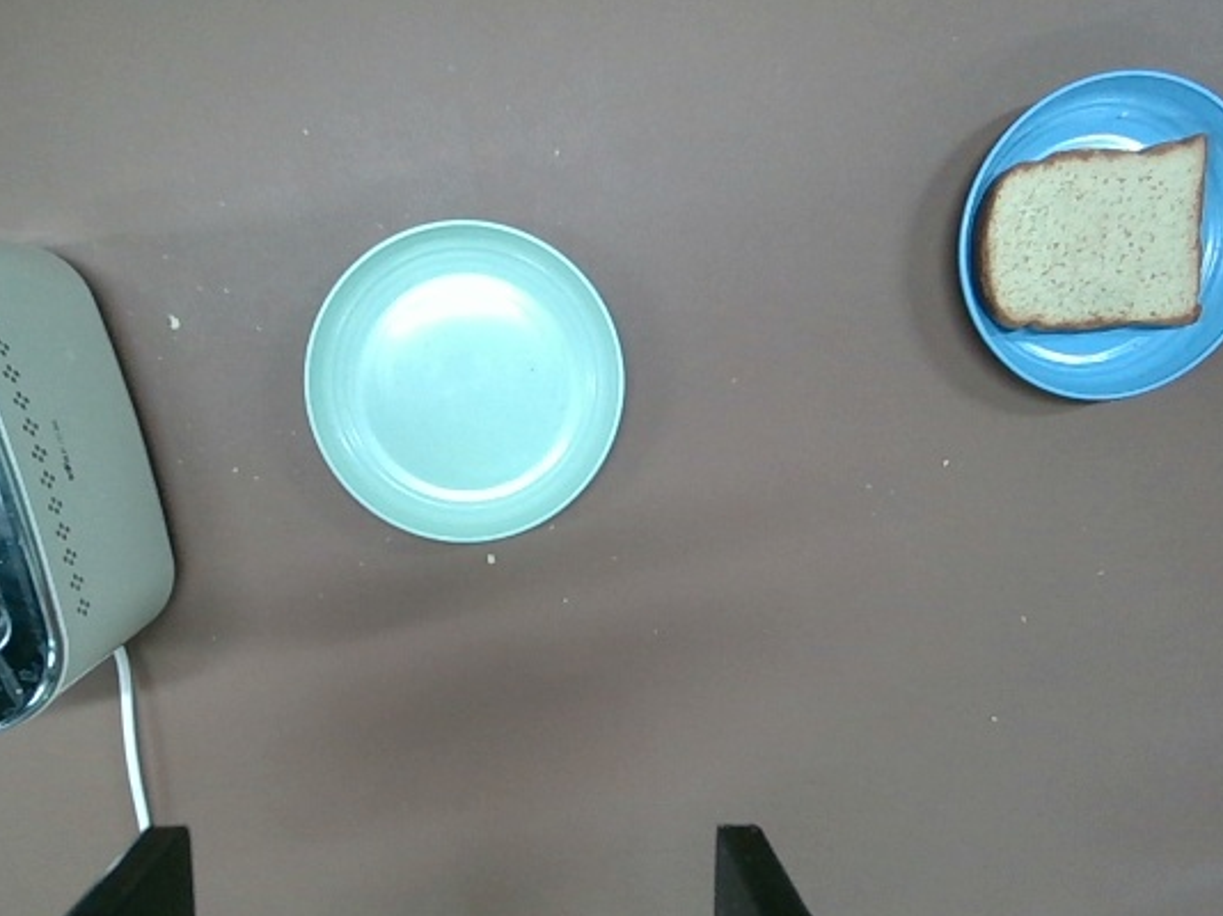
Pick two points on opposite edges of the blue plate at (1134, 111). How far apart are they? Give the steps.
Real size ≈ 20.1 cm
Edges: (1099, 76), (1099, 399)
Size in pixels = 399 − 76 = 323 px
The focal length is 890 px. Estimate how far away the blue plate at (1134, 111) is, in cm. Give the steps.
Depth = focal length × real size ÷ size in pixels = 890 × 20.1 ÷ 323 = 55.4 cm
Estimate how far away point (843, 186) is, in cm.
56.4
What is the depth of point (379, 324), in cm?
55.8
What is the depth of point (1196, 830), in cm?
65.5
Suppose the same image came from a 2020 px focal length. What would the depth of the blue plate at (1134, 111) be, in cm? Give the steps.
Depth = focal length × real size ÷ size in pixels = 2020 × 20.1 ÷ 323 = 125.7 cm
